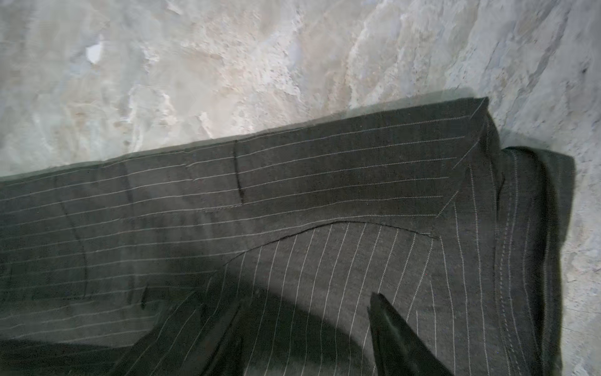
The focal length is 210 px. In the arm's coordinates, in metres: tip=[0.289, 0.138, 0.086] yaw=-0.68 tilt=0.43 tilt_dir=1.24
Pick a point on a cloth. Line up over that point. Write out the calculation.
Cloth: pixel (299, 220)
Going straight down, the gripper lands at: (319, 248)
Gap right in the image ≈ -0.016 m
Gap up in the image ≈ 0.021 m
Image right, in the arm's axes = (cos(yaw), sin(yaw)) = (cos(-0.68), sin(-0.68)) = (0.778, -0.629)
Image up, in the arm's axes = (-sin(yaw), cos(yaw)) = (0.629, 0.778)
Move = gap right * image right + gap up * image up = -0.016 * (0.778, -0.629) + 0.021 * (0.629, 0.778) = (0.001, 0.026) m
Target = tip + move = (0.289, 0.138) + (0.001, 0.026) = (0.290, 0.164) m
Distance to move = sqrt(0.001^2 + 0.026^2) = 0.026 m
Already lined up (within 0.02 m)? 0.026 >= 0.02, so no
